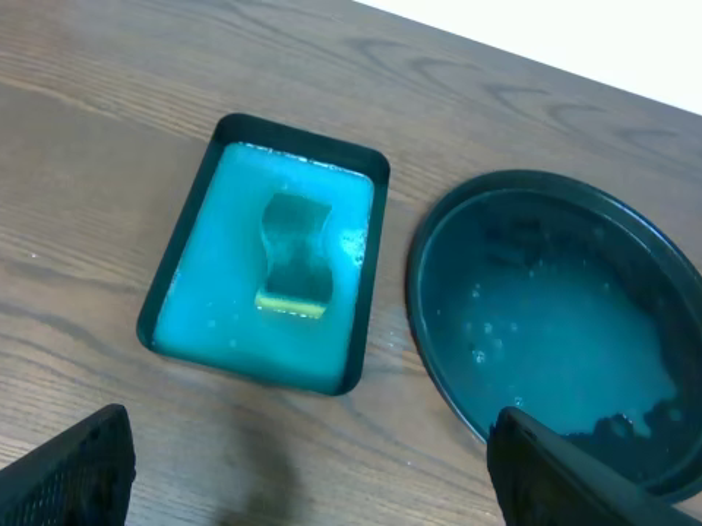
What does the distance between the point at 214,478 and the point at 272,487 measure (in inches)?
1.84

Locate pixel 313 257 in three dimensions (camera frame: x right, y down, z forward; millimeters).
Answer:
(-36, -5, 445)

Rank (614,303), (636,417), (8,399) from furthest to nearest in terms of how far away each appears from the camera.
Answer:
(614,303)
(636,417)
(8,399)

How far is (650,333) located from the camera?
53.2cm

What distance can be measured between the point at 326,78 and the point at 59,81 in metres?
0.316

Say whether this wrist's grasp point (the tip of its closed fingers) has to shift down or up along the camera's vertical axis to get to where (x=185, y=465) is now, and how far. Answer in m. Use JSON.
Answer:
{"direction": "down", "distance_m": 0.125}

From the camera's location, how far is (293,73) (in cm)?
60.2

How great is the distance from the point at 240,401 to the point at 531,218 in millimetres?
388

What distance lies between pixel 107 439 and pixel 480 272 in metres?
0.471

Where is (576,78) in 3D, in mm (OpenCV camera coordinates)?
(337, -277, 737)

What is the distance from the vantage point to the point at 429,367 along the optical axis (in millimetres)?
450

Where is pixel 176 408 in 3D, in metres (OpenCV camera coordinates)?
(-0.144, 0.120, 0.380)

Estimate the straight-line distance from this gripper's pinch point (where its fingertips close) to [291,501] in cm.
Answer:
31.8

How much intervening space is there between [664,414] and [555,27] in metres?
0.526

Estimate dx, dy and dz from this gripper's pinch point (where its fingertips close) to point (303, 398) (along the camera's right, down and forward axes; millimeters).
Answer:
(-33, 84, 316)

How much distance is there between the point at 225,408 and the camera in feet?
1.279

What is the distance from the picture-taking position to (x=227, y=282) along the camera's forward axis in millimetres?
438

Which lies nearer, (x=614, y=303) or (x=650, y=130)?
(x=614, y=303)

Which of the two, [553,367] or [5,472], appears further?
[553,367]

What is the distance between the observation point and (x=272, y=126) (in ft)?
1.627

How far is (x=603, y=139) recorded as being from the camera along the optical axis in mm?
682

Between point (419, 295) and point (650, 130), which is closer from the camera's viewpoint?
point (419, 295)

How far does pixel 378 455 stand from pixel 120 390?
0.727ft

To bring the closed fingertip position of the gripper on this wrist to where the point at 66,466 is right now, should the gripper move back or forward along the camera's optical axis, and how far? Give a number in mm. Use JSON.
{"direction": "back", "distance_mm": 28}

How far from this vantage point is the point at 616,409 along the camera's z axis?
47.8cm

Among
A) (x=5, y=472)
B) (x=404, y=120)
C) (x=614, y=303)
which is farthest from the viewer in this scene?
(x=404, y=120)

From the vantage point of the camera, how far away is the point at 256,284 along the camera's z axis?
1.460ft
